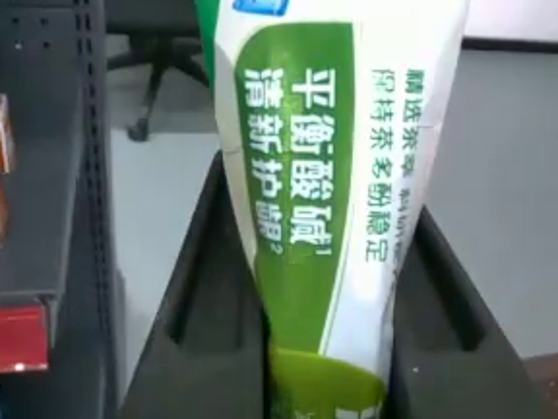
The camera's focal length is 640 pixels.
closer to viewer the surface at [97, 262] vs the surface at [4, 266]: surface at [4, 266]
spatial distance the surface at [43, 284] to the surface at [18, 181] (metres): 0.100
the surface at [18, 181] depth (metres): 0.461
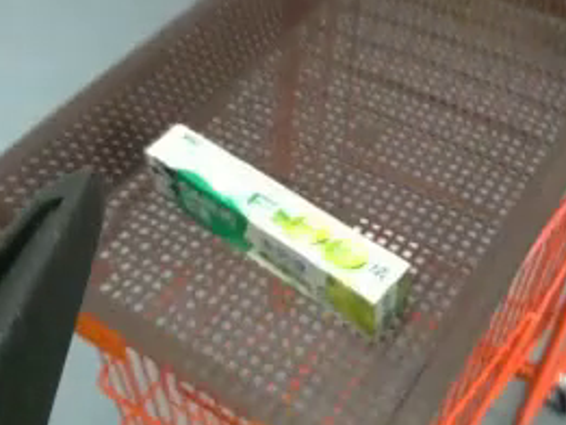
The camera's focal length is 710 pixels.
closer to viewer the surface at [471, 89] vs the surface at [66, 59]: surface at [471, 89]
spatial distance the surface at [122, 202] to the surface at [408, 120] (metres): 0.248
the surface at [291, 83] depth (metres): 0.661
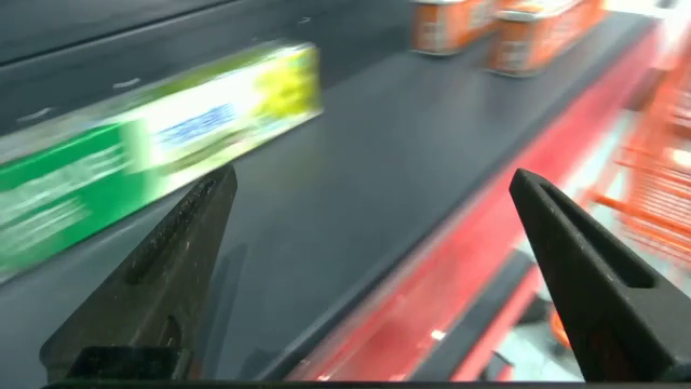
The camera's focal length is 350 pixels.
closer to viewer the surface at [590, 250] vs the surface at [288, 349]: surface at [590, 250]
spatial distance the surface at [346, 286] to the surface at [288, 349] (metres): 0.033
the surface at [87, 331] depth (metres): 0.067
